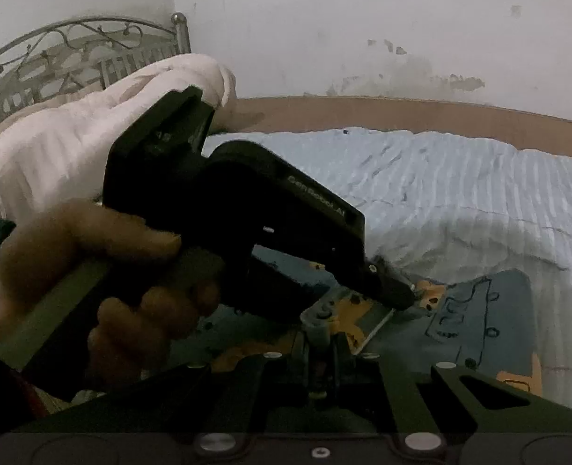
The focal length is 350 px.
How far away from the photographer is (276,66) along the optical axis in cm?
156.9

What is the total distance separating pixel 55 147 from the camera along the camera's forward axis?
557 millimetres

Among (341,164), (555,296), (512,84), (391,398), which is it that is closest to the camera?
(391,398)

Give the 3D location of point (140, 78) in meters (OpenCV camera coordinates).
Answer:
(-0.472, -0.493, 0.968)

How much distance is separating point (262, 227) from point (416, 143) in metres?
0.48

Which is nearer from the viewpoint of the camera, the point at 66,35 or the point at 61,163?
the point at 61,163

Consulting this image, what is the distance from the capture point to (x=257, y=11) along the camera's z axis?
1458mm

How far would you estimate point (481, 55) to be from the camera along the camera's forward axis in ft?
3.43

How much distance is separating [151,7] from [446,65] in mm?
1527

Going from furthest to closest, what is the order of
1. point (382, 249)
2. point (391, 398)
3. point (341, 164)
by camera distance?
point (341, 164), point (382, 249), point (391, 398)

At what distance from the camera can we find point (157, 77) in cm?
91.2

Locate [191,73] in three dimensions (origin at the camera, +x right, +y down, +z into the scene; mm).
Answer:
(-284, -467, 925)

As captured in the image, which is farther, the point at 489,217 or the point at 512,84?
the point at 512,84

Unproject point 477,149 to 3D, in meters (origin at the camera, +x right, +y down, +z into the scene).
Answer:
(0.318, -0.148, 0.513)

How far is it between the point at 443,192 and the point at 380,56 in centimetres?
113.6

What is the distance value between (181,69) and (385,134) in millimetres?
652

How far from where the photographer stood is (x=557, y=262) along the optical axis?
0.829 ft

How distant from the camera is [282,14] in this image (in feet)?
4.62

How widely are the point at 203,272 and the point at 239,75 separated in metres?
1.77

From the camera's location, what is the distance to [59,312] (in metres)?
0.13

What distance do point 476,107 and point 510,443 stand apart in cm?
137.2

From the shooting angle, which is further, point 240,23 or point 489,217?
point 240,23

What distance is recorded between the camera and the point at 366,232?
0.35m
